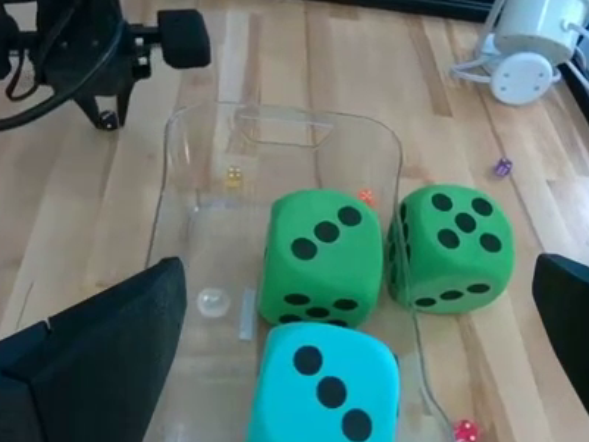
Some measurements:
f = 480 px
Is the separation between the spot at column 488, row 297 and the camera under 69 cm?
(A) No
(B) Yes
(B)

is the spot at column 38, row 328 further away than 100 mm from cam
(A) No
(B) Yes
(A)

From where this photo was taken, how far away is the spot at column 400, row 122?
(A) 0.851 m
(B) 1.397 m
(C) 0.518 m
(C)

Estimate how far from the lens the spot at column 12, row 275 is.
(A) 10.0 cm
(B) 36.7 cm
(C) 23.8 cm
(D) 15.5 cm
(B)

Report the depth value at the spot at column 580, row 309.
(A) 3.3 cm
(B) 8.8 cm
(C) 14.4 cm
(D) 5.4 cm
(B)

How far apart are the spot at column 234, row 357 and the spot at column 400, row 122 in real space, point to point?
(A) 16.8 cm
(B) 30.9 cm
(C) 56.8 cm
(B)

